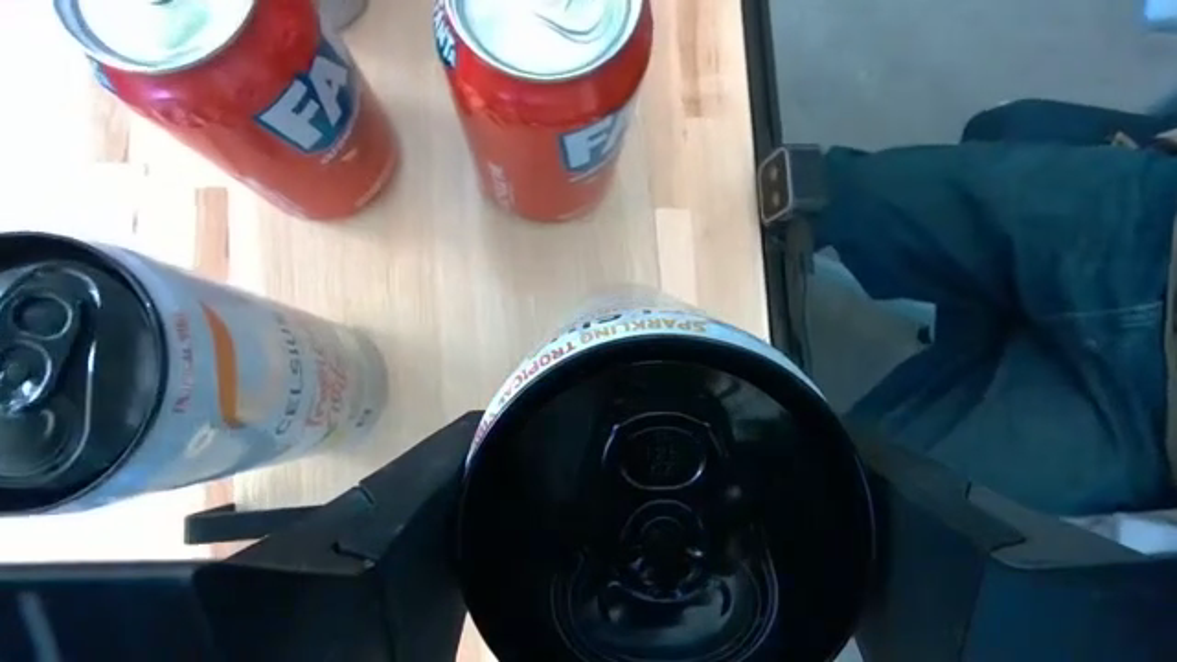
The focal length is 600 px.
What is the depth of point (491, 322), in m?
0.275
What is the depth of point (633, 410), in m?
0.078
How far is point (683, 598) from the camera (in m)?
0.079
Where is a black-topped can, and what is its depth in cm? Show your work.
Pixel: (668, 521)
Edge pixels: (466, 475), (863, 475)
Apparent size = 863 - 466 = 397 px
True size ~ 5.3 cm
Depth = focal length * true size / apparent size = 600 * 5.3 / 397 = 8.0 cm
